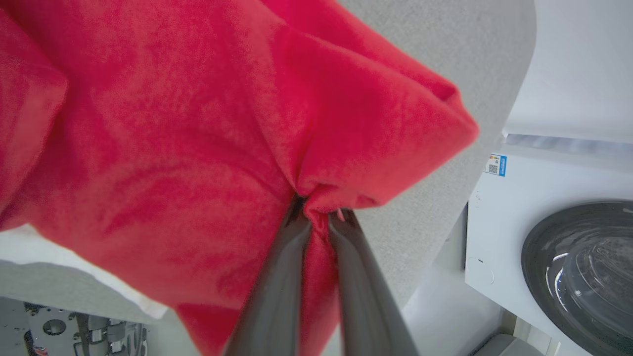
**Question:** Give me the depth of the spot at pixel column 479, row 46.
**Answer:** 19.3 cm

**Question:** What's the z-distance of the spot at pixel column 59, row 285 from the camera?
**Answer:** 12.8 cm

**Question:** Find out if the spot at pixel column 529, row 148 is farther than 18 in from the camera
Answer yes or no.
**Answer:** Yes

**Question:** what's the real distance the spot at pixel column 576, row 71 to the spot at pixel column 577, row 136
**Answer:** 24.4 cm

